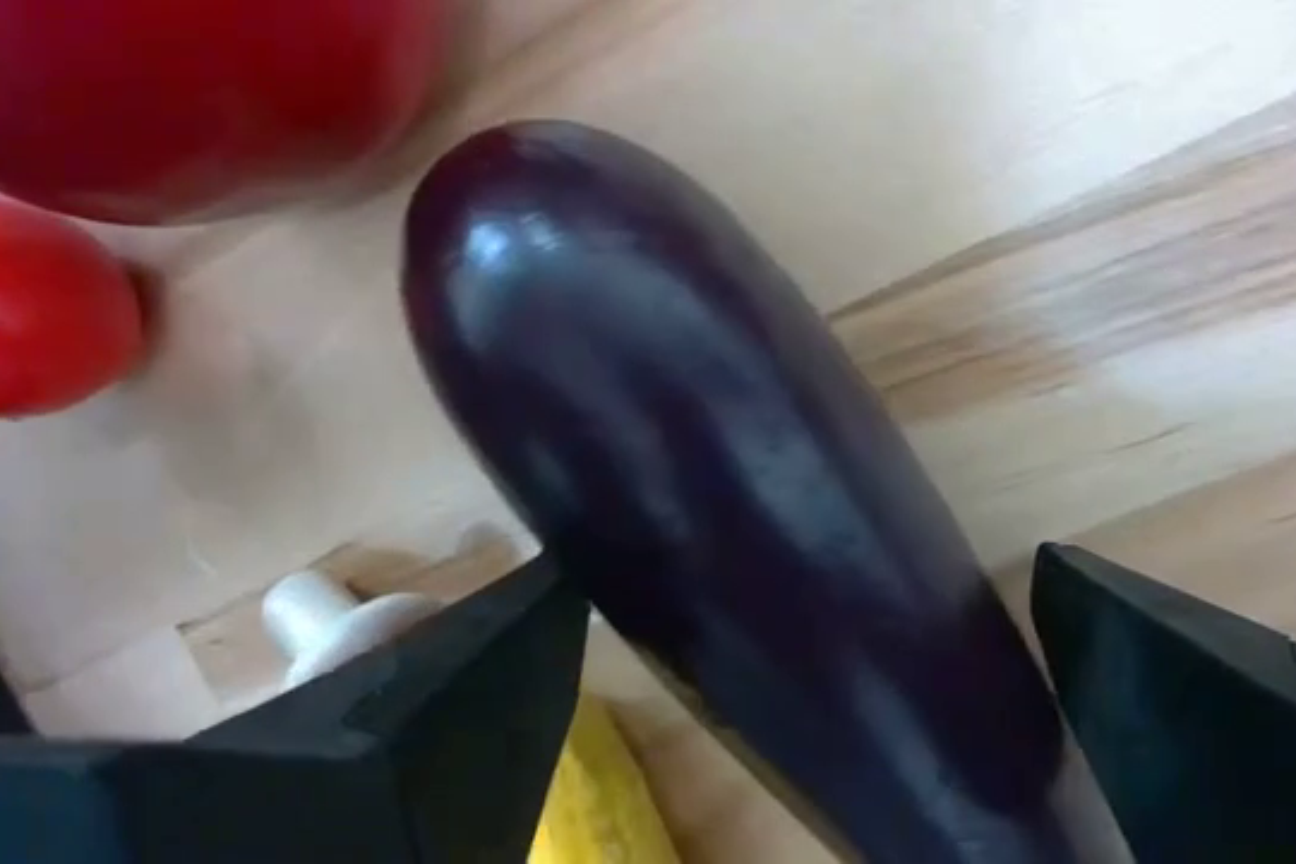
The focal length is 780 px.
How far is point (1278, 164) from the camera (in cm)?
10.1
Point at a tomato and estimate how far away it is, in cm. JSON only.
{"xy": [56, 334], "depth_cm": 11.6}
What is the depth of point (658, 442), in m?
0.082
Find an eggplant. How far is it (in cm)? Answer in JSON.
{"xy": [658, 399], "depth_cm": 8.1}
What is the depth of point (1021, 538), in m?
0.117
